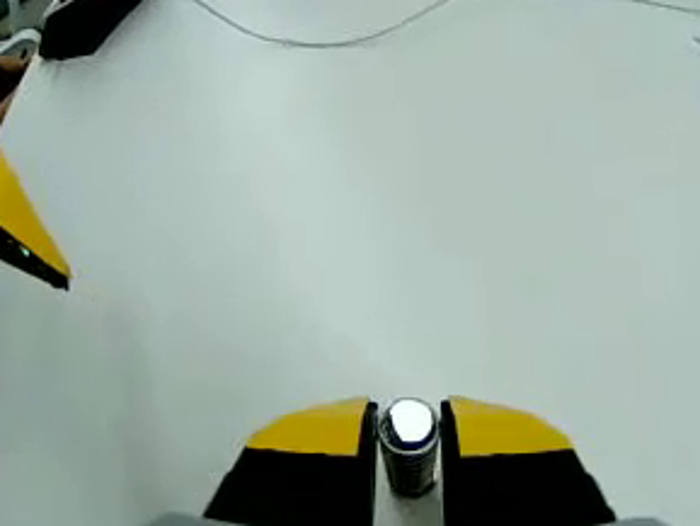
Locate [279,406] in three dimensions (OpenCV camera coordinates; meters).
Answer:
(-0.027, 0.055, 0.188)

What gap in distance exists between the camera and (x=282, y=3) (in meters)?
0.433

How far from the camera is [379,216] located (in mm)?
245

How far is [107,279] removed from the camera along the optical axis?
9.23 inches

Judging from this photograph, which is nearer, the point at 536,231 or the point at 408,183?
the point at 536,231

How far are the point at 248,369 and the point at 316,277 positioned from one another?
0.052 metres

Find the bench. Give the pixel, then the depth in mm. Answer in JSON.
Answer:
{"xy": [597, 190], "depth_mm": 241}

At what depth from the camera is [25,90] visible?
1.248 feet

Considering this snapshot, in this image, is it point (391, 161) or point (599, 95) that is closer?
point (391, 161)

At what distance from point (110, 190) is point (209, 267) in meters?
0.098

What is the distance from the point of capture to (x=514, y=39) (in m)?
0.352

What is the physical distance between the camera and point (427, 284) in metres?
0.218

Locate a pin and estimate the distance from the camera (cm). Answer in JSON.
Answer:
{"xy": [408, 435], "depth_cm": 11.9}

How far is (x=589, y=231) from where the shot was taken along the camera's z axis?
225mm

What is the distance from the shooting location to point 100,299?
22.7 centimetres

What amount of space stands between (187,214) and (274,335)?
0.301ft

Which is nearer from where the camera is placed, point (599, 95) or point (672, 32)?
point (599, 95)

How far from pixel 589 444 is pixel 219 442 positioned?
0.438ft

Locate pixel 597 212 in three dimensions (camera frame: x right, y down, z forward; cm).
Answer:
(12.2, -2.2, 23.2)
